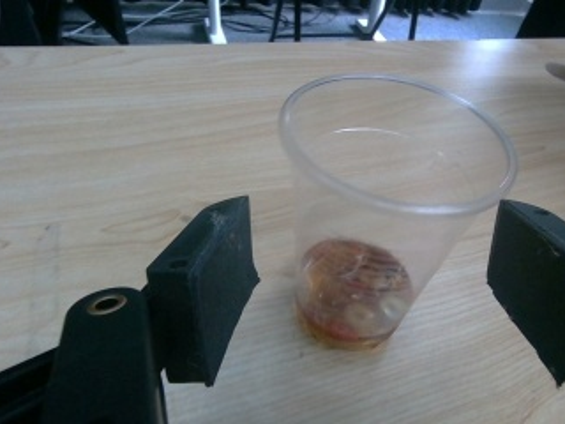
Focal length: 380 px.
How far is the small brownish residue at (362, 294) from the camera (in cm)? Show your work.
Real size ≈ 4.3 cm
Opposite edges: (298, 276), (407, 308)
Size in pixels = √((407 - 298)² + (308 - 276)²) = 114 px
Distance = focal length × real size / size in pixels = 380 × 4.3 / 114 = 14.3 cm
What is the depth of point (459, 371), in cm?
16.6
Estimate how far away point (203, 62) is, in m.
0.312
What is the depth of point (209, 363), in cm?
7.5
